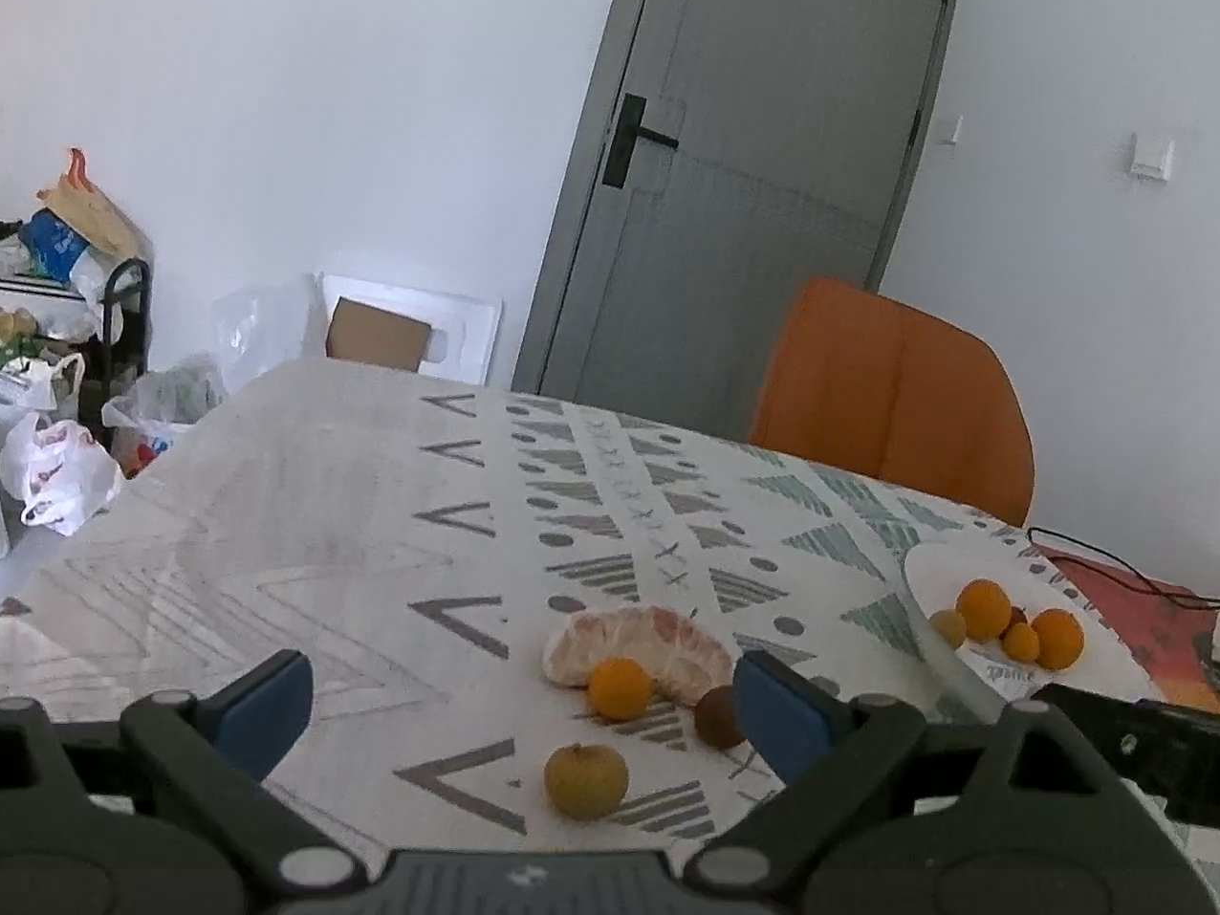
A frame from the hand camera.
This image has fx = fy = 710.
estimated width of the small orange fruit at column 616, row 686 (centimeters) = 2.5
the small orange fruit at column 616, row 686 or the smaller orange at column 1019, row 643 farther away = smaller orange
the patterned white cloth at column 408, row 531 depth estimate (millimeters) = 352
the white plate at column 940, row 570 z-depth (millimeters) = 401
